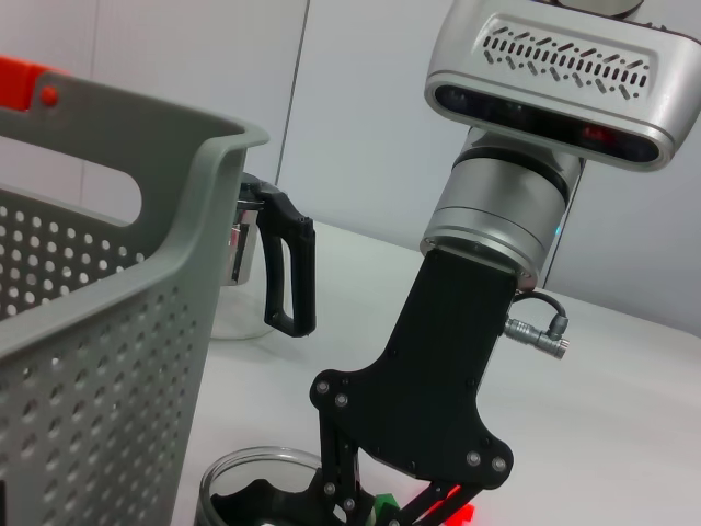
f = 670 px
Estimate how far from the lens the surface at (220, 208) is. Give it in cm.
Approximately 24.7 centimeters.

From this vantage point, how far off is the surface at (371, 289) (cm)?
69.5 centimeters.

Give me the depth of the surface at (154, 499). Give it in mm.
Close to 283 millimeters.

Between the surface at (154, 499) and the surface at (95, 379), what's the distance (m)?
~0.104 meters

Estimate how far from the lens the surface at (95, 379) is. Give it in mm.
Depth: 201 millimeters.

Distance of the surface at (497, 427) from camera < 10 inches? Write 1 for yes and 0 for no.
0

